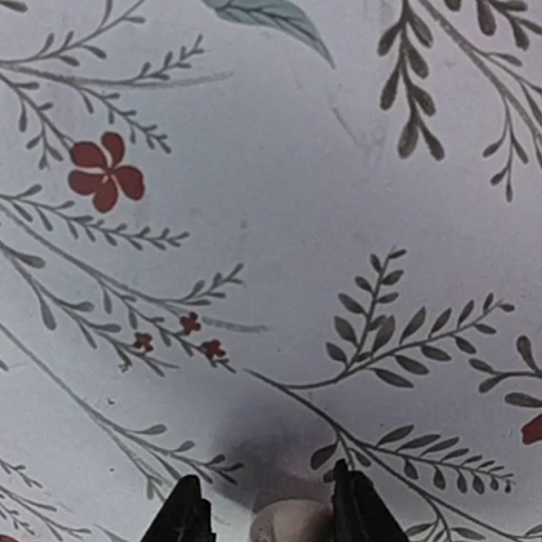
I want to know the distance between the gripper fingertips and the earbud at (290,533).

about 1.0 centimeters

